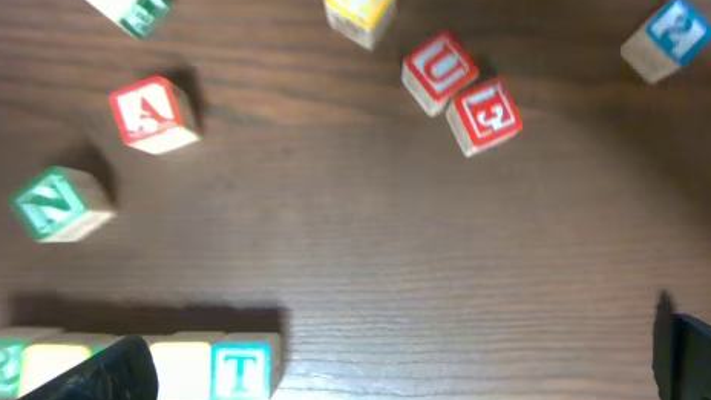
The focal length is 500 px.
From the camera, how far is the spot at pixel (293, 345)? Reply in plain English.
Close to 284 millimeters.

How much distance separates the camera from the spot at pixel (371, 115)? Reply in plain English.
293 millimeters or so.

How far into the scene is the spot at pixel (638, 388), counting from the camera? Reply in plain English.
It's roughly 272 millimeters from the lens.

Depth of the spot at pixel (157, 129) from the viewer? Reply in plain English.
Maybe 266 millimeters.

